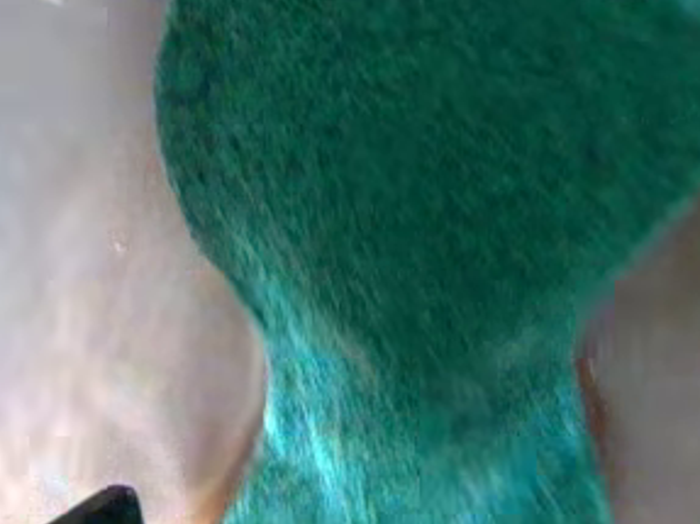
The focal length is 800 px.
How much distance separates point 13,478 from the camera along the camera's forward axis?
148mm

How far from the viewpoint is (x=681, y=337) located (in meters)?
0.11

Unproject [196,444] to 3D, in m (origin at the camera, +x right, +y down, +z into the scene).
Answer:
(-0.026, 0.031, 0.138)

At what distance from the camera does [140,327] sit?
130 millimetres

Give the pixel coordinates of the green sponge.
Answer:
[420, 254]

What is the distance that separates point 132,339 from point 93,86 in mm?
41

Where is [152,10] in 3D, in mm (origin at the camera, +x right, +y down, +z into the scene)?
(-26, -34, 110)

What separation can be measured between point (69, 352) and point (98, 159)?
0.113 feet

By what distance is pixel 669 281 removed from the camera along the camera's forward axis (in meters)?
0.11

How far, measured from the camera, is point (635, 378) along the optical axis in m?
0.12

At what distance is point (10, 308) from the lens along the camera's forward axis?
13.3 centimetres

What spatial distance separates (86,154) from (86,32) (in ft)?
0.06

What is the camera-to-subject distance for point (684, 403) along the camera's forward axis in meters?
0.12

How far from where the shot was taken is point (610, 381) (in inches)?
4.70
